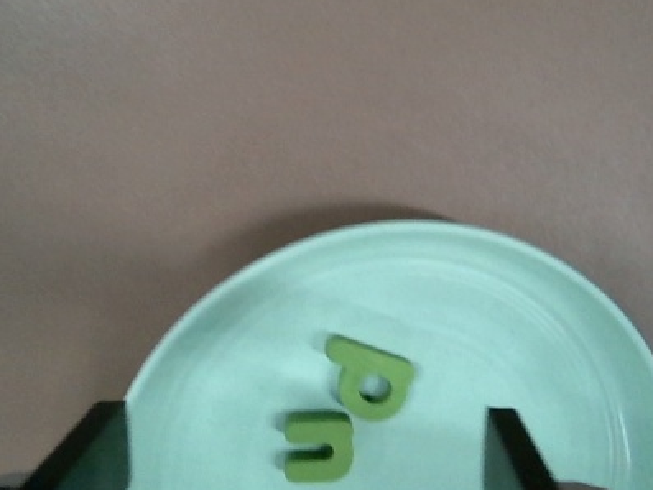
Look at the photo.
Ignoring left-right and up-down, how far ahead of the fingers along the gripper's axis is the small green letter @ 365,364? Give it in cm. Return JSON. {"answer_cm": 5.5}
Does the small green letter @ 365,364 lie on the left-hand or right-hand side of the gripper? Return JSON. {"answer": "right"}
